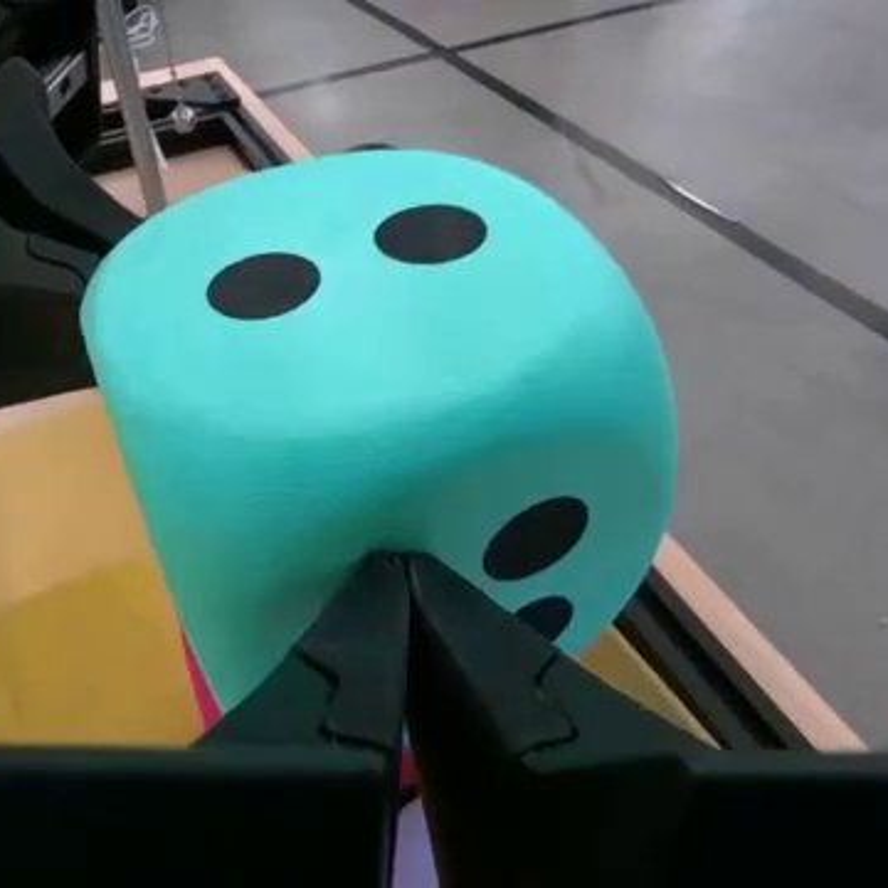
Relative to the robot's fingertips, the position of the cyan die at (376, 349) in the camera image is higher.
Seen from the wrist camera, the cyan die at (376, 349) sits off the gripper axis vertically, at 30 mm up.
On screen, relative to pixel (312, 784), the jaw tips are higher.
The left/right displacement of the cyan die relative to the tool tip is 4 mm left.
